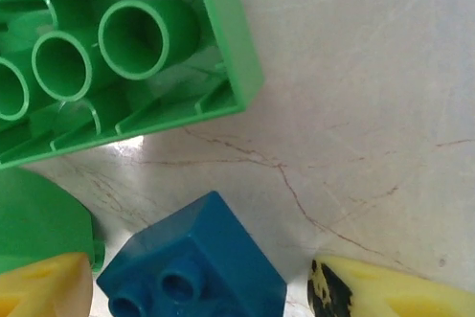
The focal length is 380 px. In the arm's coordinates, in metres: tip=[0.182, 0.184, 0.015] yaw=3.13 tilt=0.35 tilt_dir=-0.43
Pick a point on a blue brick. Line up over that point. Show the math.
Blue brick: pixel (191, 282)
Where the gripper would land: (201, 272)
Error right in the picture ≈ 0.003 m
Error up in the picture ≈ 0.010 m, ignoring height (the point only appears below the landing spot because of the viewpoint)
Picture right, in the arm's axes = (cos(yaw), sin(yaw)) = (cos(3.13), sin(3.13)) = (-1.000, 0.012)
Picture up, in the arm's axes = (-sin(yaw), cos(yaw)) = (-0.012, -1.000)
Move = error right * picture right + error up * picture up = 0.003 * (-1.000, 0.012) + 0.010 * (-0.012, -1.000) = (-0.003, -0.010) m
Goal = tip + move = (0.182, 0.184) + (-0.003, -0.010) = (0.179, 0.174) m
Length of the move = sqrt((-0.003)^2 + (-0.010)^2) = 0.010 m
Lined up before moving (within 0.02 m)? 0.010 < 0.02, so yes
